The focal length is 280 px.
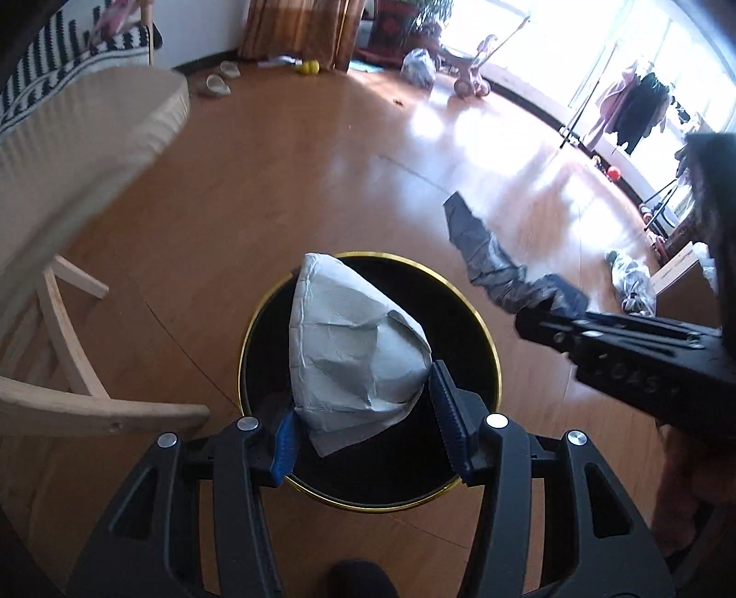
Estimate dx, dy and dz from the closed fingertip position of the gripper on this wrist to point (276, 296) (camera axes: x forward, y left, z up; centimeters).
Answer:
(11.4, 8.3, 3.7)

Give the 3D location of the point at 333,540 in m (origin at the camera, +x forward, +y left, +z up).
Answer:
(0.328, 0.056, -0.391)

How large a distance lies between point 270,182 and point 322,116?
1.604ft

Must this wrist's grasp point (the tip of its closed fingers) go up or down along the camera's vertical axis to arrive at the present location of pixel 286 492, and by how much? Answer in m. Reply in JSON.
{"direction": "down", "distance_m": 0.273}

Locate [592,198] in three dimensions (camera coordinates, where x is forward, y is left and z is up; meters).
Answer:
(1.299, -1.434, 0.642)

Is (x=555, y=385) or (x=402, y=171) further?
(x=402, y=171)

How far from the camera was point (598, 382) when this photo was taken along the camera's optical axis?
0.212 feet

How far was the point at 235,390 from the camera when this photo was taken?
42.2 cm

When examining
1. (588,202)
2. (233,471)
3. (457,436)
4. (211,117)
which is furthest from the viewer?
(588,202)

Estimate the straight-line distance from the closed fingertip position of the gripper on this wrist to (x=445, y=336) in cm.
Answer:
21.6

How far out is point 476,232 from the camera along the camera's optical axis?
0.555ft

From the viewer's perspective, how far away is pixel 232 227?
584 millimetres

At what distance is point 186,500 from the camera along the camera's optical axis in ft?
0.158

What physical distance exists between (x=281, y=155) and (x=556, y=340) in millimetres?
861

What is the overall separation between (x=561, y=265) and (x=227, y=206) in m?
1.024

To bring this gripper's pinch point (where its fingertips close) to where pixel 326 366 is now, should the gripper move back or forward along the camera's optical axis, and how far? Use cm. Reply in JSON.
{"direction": "back", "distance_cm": 3.7}

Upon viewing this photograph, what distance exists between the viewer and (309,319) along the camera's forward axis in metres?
0.097

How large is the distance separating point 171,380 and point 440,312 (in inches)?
17.98

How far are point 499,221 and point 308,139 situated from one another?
68.2cm

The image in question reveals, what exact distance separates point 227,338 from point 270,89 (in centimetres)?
126.2

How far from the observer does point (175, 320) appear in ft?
1.478

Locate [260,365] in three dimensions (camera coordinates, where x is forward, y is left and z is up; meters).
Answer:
(0.239, 0.099, -0.061)

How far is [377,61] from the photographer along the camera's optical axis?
1.520m

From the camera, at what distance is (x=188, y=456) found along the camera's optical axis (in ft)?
0.200

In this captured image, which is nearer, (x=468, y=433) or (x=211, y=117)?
(x=468, y=433)

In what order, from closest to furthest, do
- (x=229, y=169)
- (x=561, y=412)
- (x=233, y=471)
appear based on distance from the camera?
(x=233, y=471), (x=561, y=412), (x=229, y=169)
